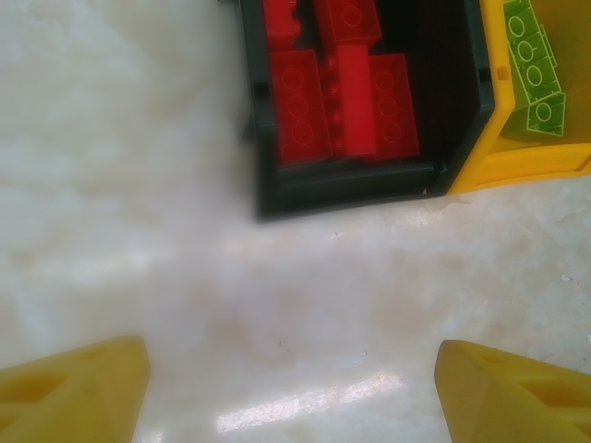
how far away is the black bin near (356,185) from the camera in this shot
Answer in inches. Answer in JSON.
{"answer_in": 8.0}
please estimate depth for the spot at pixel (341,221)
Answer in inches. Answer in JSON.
{"answer_in": 9.6}
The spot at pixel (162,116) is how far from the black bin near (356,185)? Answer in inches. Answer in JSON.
{"answer_in": 4.8}
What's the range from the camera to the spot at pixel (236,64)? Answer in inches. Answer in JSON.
{"answer_in": 9.0}
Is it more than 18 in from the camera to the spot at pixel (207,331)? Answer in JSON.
{"answer": false}
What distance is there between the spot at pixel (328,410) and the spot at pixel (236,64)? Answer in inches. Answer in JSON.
{"answer_in": 9.1}
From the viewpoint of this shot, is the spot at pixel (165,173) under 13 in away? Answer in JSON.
{"answer": true}
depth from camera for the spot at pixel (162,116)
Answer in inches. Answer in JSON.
{"answer_in": 8.6}
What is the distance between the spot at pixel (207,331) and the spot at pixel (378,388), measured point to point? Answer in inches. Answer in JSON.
{"answer_in": 4.8}
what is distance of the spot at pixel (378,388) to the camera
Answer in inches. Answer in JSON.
{"answer_in": 9.7}
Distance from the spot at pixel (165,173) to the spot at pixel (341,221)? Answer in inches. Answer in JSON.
{"answer_in": 4.6}
